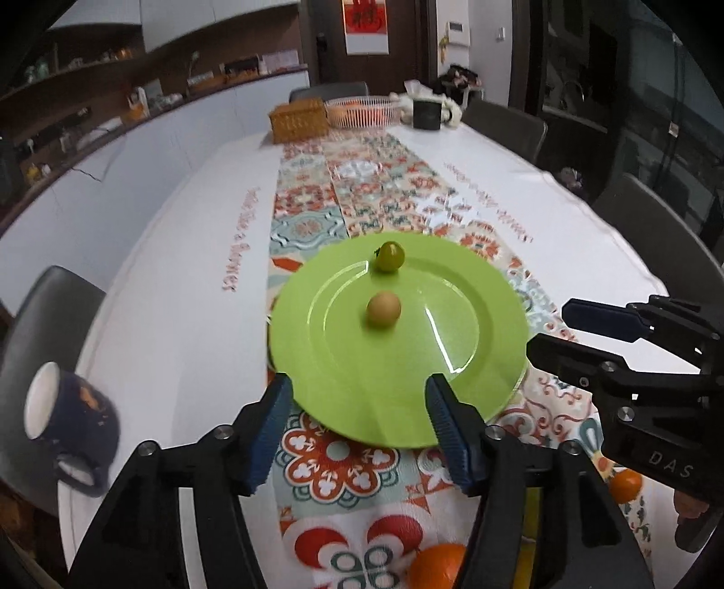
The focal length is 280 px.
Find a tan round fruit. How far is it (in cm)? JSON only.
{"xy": [383, 309], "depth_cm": 22.1}
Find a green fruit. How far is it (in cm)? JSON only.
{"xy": [391, 256], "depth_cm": 25.8}
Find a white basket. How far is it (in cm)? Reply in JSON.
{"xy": [362, 111], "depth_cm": 66.2}
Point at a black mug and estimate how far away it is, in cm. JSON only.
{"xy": [427, 115], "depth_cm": 63.8}
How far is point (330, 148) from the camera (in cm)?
57.9
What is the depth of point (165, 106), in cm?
108.3
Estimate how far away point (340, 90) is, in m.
0.956
